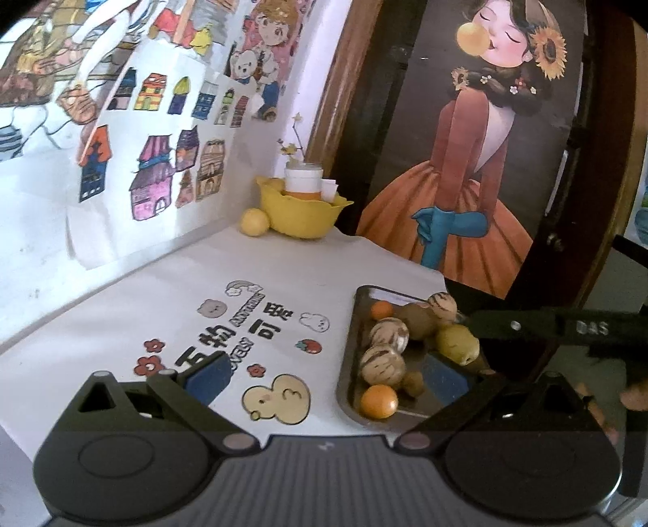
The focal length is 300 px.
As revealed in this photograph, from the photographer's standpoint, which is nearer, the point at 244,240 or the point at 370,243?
the point at 244,240

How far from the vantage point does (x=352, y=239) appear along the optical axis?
0.746 meters

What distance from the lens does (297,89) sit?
2.125ft

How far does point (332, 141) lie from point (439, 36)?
55.5cm

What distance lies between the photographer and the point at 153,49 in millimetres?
212

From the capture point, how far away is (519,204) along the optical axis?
82.5cm

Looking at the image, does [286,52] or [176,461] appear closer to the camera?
[176,461]

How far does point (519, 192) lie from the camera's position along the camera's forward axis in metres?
0.809

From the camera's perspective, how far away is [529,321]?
14.5 centimetres

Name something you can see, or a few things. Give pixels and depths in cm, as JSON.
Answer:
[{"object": "steel tray", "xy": [347, 357], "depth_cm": 32.6}, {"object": "yellow bowl", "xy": [302, 213], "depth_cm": 58.8}, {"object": "yellow pear", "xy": [458, 345], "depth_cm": 35.2}, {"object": "lemon", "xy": [254, 222], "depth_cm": 57.3}, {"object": "printed white cloth", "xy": [251, 324], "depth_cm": 34.9}]

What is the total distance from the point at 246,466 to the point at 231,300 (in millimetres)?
348

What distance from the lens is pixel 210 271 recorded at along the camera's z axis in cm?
42.7

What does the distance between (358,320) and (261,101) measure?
418mm

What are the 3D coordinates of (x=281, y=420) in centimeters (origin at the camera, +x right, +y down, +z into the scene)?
(-3.9, 12.1, 23.9)

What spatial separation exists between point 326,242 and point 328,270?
15.1 centimetres

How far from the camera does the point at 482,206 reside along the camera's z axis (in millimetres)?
861

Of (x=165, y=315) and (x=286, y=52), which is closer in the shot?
(x=165, y=315)

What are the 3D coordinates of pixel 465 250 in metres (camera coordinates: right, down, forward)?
(0.465, -0.102, 0.929)
